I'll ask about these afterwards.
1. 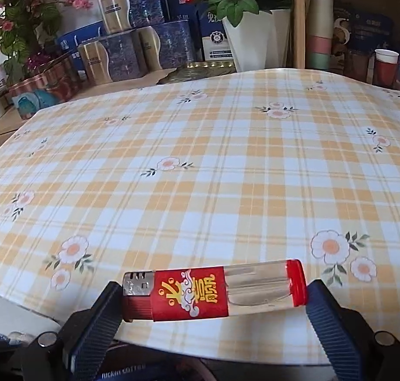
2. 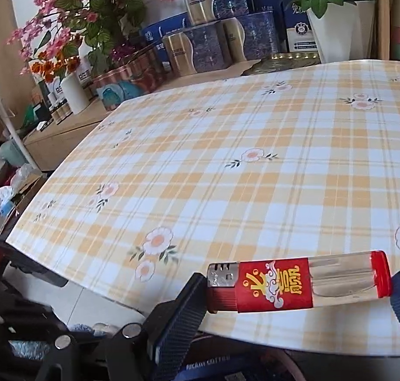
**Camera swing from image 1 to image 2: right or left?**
left

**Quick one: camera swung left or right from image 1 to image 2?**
left

